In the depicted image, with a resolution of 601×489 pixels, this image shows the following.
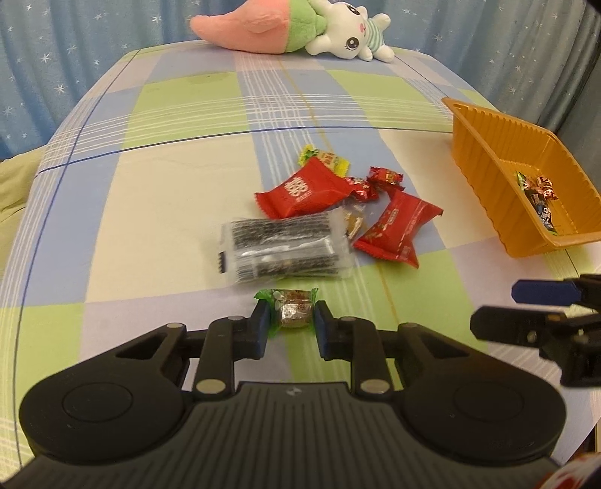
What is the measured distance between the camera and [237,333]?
9.9cm

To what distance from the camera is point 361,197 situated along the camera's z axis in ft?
0.709

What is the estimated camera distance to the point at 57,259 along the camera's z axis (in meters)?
0.178

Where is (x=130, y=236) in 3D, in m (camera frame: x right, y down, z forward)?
(-0.131, -0.002, 0.200)

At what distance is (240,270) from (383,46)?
54.7cm

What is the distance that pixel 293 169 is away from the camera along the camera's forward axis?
257 mm

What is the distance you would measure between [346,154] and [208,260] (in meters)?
0.175

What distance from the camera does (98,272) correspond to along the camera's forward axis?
7.02 inches

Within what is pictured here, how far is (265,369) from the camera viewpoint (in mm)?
156

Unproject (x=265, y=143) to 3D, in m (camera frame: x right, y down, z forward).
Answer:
(-0.028, -0.096, 0.275)

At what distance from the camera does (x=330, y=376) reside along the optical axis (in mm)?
157

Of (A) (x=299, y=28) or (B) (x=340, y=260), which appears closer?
(B) (x=340, y=260)

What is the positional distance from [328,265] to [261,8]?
0.422 m

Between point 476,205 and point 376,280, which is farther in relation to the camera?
point 476,205

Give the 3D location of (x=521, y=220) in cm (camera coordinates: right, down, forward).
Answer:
(20.0, -1.6, 18.6)

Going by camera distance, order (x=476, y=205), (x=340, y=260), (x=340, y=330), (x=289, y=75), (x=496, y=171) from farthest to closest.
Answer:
(x=289, y=75)
(x=476, y=205)
(x=496, y=171)
(x=340, y=260)
(x=340, y=330)

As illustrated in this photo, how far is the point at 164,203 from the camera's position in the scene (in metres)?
0.221

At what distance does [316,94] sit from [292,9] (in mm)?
183

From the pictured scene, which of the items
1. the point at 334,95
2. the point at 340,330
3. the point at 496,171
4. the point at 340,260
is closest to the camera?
the point at 340,330

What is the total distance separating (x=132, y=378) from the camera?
0.187ft

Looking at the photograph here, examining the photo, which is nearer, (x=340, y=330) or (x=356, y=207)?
(x=340, y=330)

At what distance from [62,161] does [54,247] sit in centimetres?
13.4

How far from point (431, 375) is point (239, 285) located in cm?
14.7
